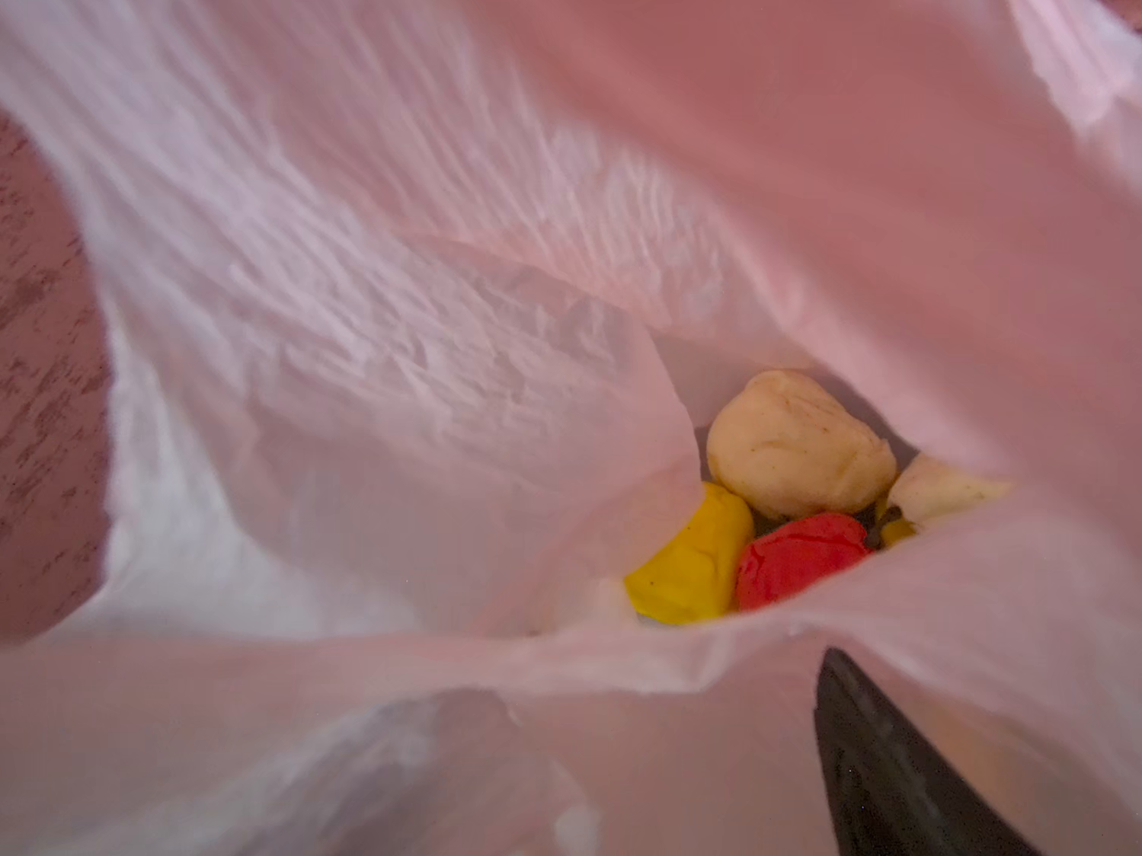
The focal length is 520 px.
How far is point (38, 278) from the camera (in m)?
0.33
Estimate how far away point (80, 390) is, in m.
0.35
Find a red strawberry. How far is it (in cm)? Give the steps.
Position in the image: (798, 559)
Opposite edges: (736, 586), (862, 525)
Apparent span = √((862 − 736)² + (586 − 525)²) = 140 px
Real span ≈ 5.7 cm
Distance = focal length × real span ÷ apparent span = 520 × 5.7 ÷ 140 = 21.2 cm
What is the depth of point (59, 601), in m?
0.37
